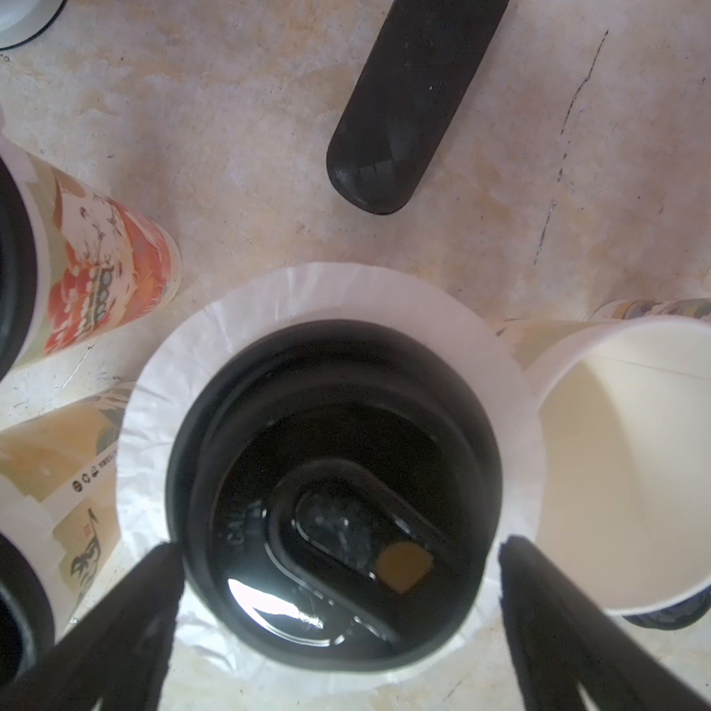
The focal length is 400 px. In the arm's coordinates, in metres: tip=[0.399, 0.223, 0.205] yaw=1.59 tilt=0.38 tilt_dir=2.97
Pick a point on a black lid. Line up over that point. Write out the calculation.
Black lid: pixel (333, 486)
Going straight down, the gripper lands at: (338, 576)
Gap right in the image ~ -0.002 m
Gap up in the image ~ 0.021 m
Image right, in the arm's axes = (cos(yaw), sin(yaw)) = (cos(1.59), sin(1.59)) = (-0.019, 1.000)
Image up, in the arm's axes = (-sin(yaw), cos(yaw)) = (-1.000, -0.019)
Move = gap right * image right + gap up * image up = -0.002 * (-0.019, 1.000) + 0.021 * (-1.000, -0.019) = (-0.021, -0.002) m
New position = tip + move = (0.399, 0.223) + (-0.021, -0.002) = (0.378, 0.221) m
Distance to move = sqrt((-0.021)**2 + (-0.002)**2) = 0.021 m
Lined up to begin with (within 0.02 m)? 0.021 >= 0.02, so no
